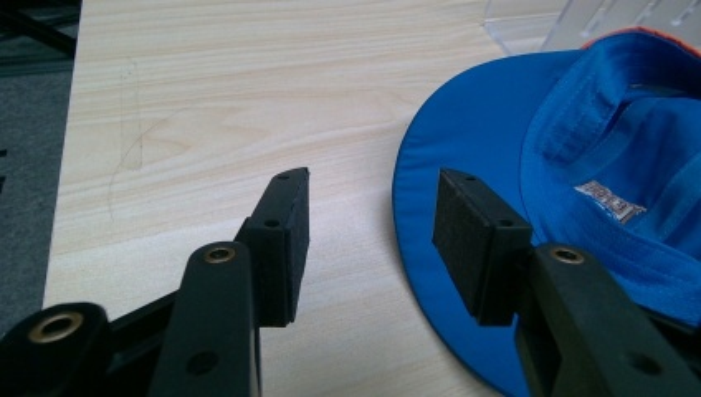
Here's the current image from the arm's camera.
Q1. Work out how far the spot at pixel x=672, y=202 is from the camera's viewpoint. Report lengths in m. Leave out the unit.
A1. 0.164

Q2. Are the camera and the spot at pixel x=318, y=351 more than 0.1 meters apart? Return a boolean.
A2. True

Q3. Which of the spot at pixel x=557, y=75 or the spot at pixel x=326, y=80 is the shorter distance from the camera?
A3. spot at pixel x=557, y=75

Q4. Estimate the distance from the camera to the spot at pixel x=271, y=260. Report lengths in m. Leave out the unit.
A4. 0.081

